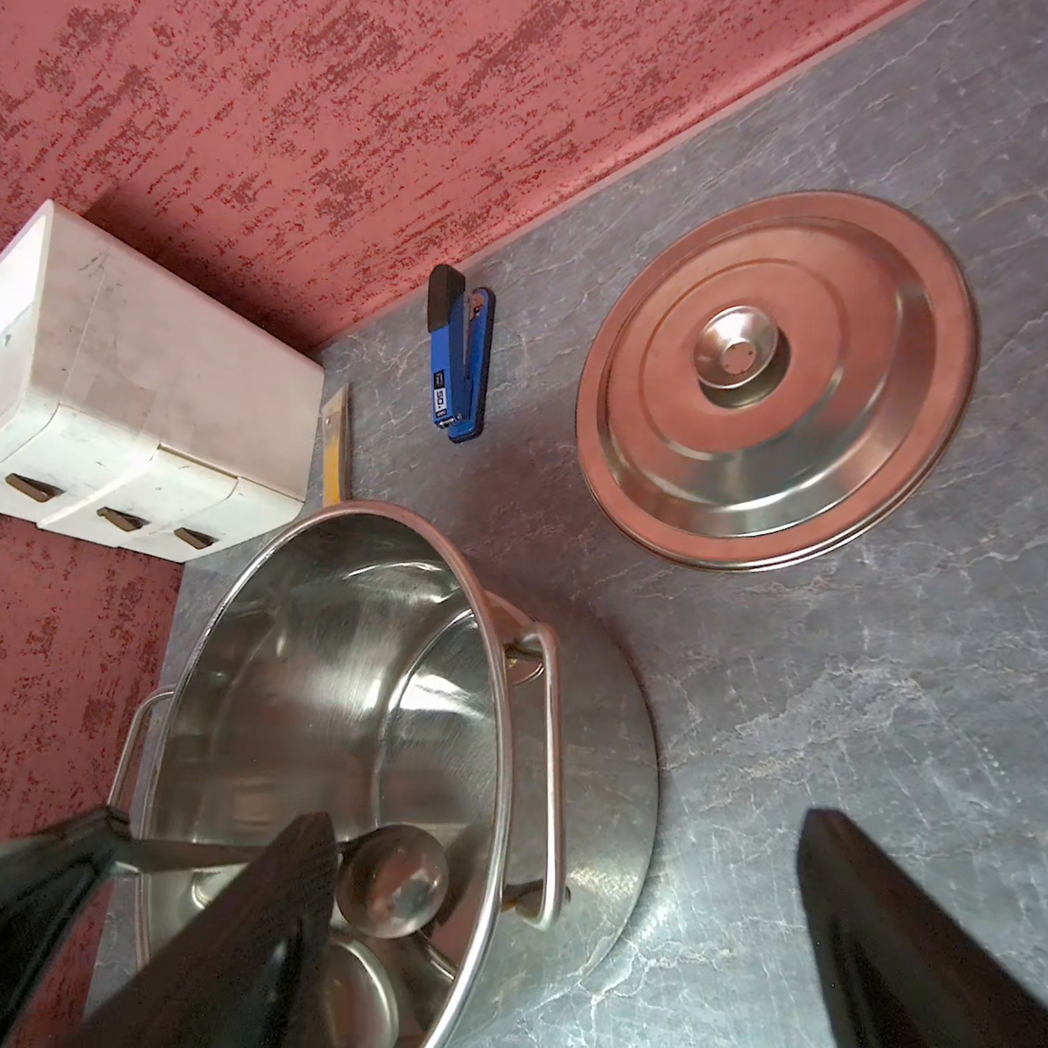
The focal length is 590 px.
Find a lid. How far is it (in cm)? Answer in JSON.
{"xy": [781, 365], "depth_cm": 37.4}
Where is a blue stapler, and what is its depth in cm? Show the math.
Position in the image: (460, 314)
Edges: (453, 441), (462, 274)
Size in pixels = √((462 − 453)² + (441 − 274)²) = 167 px
Actual size ≈ 14.8 cm
Depth = focal length × actual size ÷ size in pixels = 590 × 14.8 ÷ 167 = 52.3 cm
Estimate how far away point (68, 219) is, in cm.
51.2
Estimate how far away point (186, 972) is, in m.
0.064
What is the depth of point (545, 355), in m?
0.521
